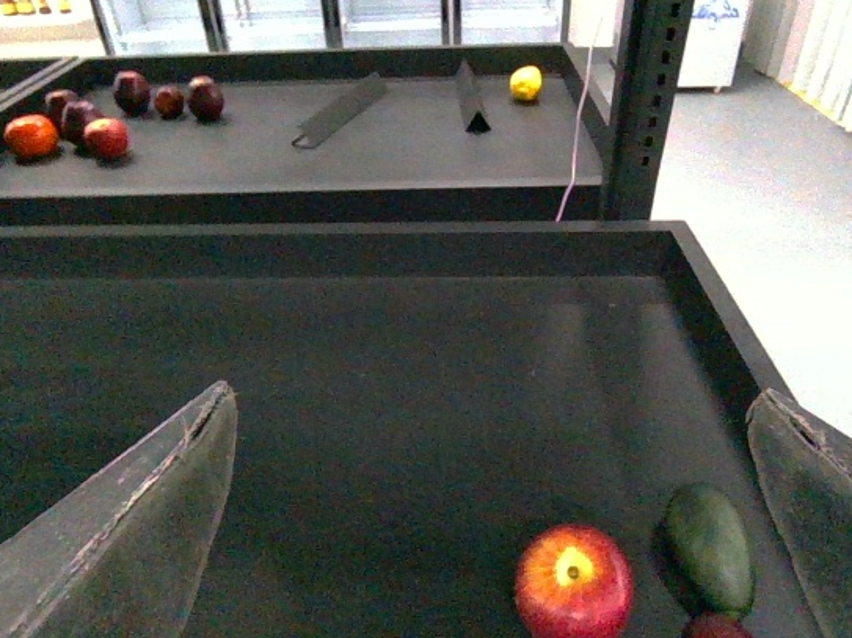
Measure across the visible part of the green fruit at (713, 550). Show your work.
Physical size ≈ 5.4 cm
Endpoints: (678, 563), (747, 538)
Apparent size = √((747 − 678)² + (563 − 538)²) = 73 px
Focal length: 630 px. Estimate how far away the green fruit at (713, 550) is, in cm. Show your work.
Distance = focal length × physical size / apparent size = 630 × 5.4 / 73 = 46.6 cm
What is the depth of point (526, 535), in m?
0.514
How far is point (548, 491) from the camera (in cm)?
55.0
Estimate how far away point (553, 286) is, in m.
0.817
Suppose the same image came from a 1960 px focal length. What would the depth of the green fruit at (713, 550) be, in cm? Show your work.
Distance = focal length × physical size / apparent size = 1960 × 5.4 / 73 = 145.0 cm
